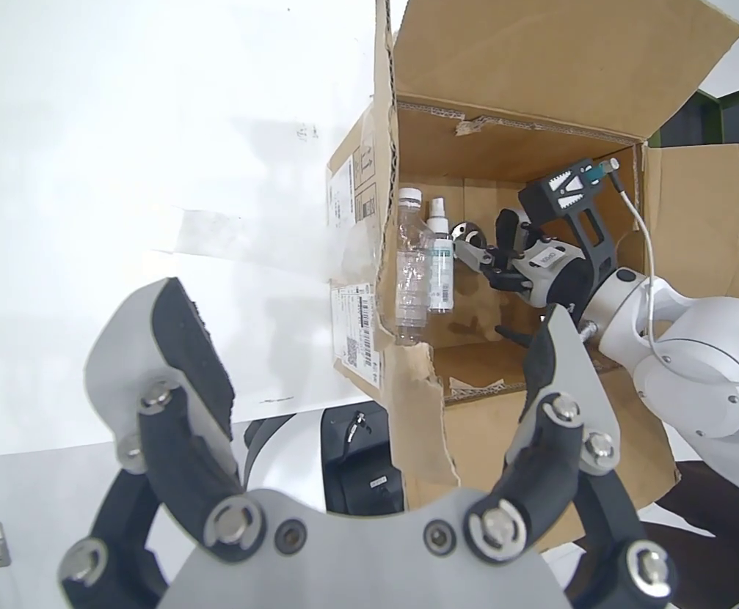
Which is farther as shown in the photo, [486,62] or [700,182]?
[700,182]

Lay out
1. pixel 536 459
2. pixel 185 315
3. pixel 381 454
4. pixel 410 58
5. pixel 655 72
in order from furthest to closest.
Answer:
pixel 381 454 → pixel 655 72 → pixel 410 58 → pixel 185 315 → pixel 536 459

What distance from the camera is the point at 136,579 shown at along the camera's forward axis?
0.067 metres

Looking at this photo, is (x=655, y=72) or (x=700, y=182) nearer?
(x=655, y=72)

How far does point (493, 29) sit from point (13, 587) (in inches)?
55.52

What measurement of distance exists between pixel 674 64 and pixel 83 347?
1.912 ft

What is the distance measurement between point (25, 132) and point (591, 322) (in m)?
0.551

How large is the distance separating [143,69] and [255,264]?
21.9cm

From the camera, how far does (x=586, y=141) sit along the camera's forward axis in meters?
0.344

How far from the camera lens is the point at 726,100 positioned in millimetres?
924

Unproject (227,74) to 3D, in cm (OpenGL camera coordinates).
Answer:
(-15.0, 24.2, -34.9)

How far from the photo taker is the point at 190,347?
9.6 centimetres

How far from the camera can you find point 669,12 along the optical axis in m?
0.222

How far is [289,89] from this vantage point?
0.373 meters

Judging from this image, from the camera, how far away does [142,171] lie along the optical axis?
32.8cm

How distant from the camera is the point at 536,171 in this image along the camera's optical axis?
433mm

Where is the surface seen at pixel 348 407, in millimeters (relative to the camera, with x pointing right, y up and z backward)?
(-47, -233, -806)

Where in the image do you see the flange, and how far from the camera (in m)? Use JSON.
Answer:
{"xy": [464, 234], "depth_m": 0.440}
